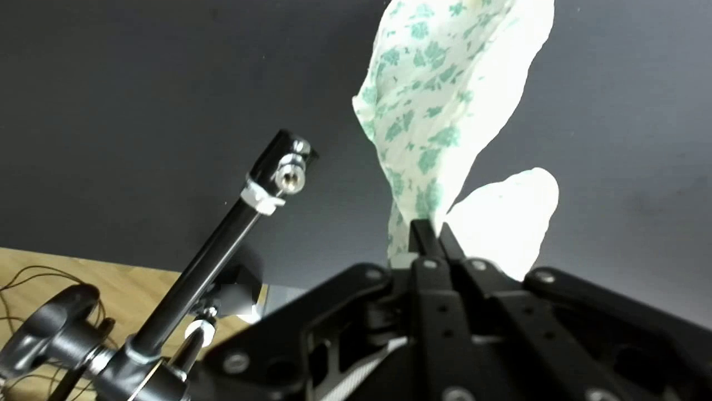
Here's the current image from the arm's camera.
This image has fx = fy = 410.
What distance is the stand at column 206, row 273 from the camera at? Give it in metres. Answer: 0.283 metres
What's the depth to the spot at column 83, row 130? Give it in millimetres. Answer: 433 millimetres
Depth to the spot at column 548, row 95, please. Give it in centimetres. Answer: 39.4 centimetres
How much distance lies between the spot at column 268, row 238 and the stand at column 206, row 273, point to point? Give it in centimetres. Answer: 22.6 centimetres
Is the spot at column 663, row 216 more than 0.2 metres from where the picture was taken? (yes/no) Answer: yes
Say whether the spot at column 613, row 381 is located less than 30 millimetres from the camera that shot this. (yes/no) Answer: no
